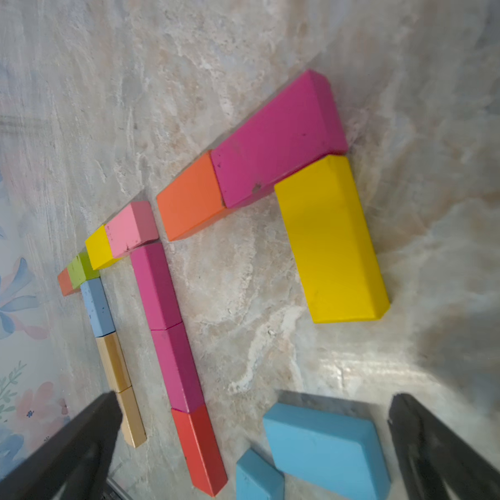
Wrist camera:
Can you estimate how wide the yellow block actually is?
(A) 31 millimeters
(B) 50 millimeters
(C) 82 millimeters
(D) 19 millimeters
A
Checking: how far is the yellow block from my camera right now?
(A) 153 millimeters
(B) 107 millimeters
B
